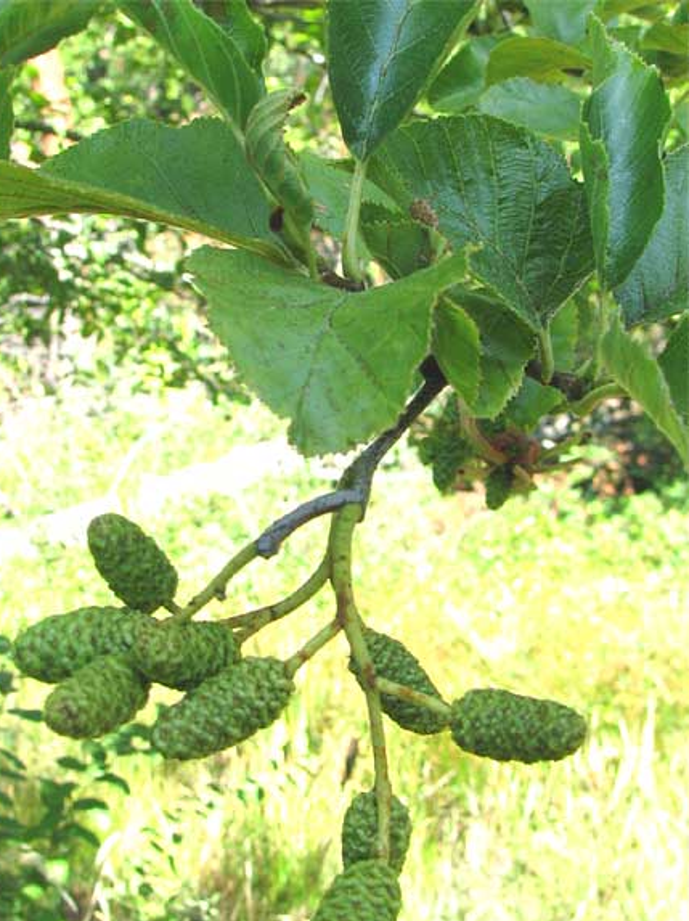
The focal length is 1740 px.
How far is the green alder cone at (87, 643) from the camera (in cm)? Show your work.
Edges: (20, 671), (147, 616)
Real span ~ 2.0 cm
Span in pixels = sqrt((147 - 20)**2 + (671 - 616)**2) = 138 px
Distance = focal length * real span / span in pixels = 1740 * 2.0 / 138 = 25.2 cm
